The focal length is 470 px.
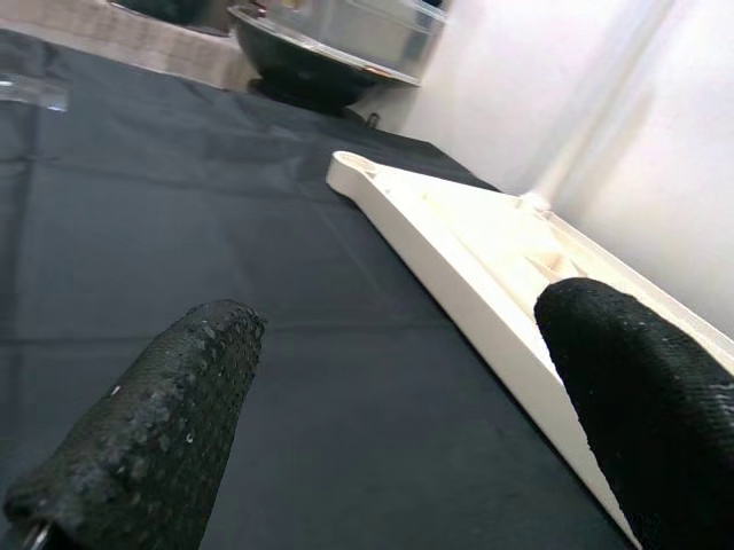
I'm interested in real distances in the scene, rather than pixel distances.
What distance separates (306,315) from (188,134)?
1.016 ft

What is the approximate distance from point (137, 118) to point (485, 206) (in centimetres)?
44.1

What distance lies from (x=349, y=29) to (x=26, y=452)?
880 millimetres

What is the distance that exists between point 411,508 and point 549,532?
77mm

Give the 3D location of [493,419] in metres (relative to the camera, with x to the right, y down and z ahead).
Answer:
(0.079, 0.095, 0.294)

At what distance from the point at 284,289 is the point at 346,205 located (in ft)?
0.691

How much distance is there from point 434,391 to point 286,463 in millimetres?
118

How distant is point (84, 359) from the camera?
217mm

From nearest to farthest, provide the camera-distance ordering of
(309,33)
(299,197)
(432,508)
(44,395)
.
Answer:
1. (44,395)
2. (432,508)
3. (299,197)
4. (309,33)

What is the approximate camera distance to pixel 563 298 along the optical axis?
0.309 ft

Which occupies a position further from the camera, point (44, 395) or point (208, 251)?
point (208, 251)

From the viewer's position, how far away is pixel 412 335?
0.344 meters

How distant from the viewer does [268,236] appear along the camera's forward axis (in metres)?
0.386

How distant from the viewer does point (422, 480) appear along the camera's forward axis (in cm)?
23.1

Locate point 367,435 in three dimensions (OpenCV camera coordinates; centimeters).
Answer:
(-0.2, 8.7, 24.3)

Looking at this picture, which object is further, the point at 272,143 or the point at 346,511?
the point at 272,143

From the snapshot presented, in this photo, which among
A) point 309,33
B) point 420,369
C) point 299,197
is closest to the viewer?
point 420,369

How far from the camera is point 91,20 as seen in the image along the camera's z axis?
3.132 ft

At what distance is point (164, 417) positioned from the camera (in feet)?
0.203

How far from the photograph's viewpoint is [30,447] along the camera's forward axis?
6.89 inches

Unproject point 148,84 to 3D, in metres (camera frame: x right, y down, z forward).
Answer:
(-0.294, -0.248, 0.609)

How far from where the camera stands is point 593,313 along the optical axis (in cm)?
8.5

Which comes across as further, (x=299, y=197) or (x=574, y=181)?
(x=574, y=181)
